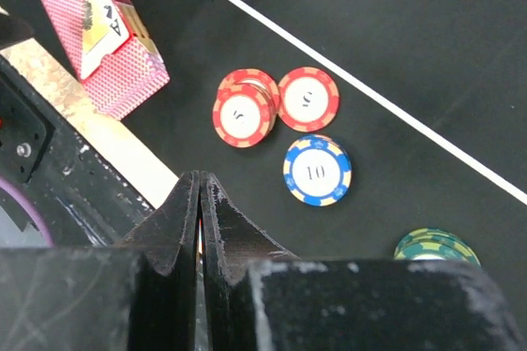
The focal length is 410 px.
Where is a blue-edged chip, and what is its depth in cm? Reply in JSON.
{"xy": [316, 159], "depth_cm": 24.0}
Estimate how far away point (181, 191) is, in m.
0.120
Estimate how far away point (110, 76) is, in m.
0.308
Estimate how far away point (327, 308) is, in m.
0.031
